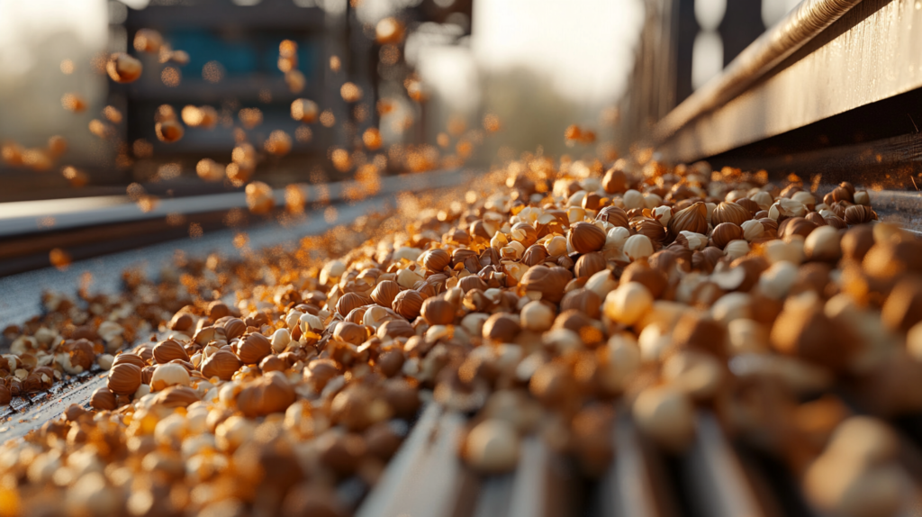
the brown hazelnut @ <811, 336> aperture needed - 1.2 cm
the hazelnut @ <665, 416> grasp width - 1.5 cm
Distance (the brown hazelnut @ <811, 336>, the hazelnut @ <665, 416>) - 3.7 cm
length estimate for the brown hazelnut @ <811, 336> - 1.8 cm
